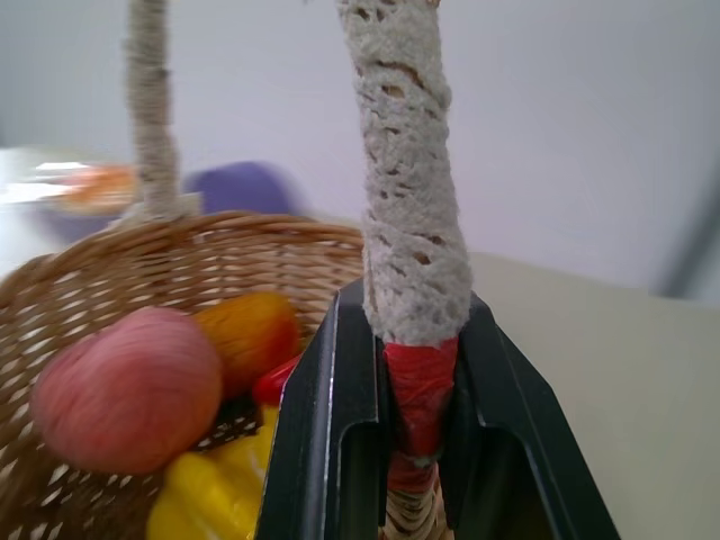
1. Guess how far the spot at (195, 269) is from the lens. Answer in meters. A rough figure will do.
0.24 m.
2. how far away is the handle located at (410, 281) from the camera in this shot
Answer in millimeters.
62 mm.
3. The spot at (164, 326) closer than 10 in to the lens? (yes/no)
Yes.
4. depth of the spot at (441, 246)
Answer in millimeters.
62 mm.
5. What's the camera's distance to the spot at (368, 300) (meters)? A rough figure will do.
0.07 m.
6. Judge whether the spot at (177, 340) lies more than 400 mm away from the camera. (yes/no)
No.
